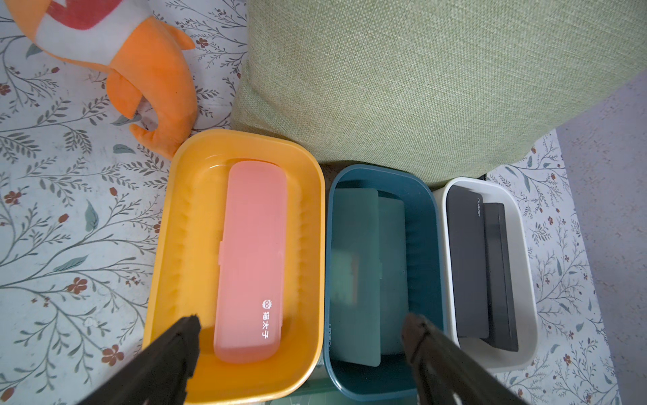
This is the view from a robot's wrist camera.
Set the gripper width for the translucent pink pencil case: how wide is it?
1: 0.127m 2: 0.075m
2
what is distance of the yellow tub to the camera
1: 0.252m 2: 0.146m
1
Distance, the yellow tub at pixel (185,276) to the translucent pink pencil case at pixel (252,245)?
1: 0.078m 2: 0.315m 3: 0.157m
1
